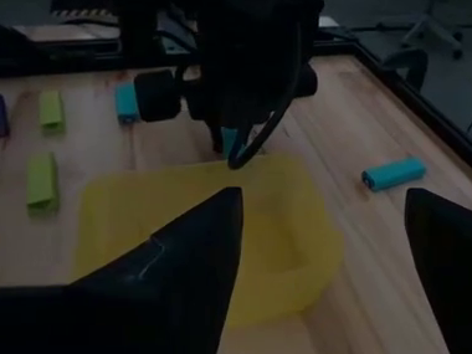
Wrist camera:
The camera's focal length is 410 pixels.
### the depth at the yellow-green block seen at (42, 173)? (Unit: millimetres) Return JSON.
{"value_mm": 397}

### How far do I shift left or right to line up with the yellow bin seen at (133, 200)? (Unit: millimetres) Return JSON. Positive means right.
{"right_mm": -143}

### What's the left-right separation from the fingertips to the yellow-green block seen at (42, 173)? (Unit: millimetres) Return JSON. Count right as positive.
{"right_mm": -254}

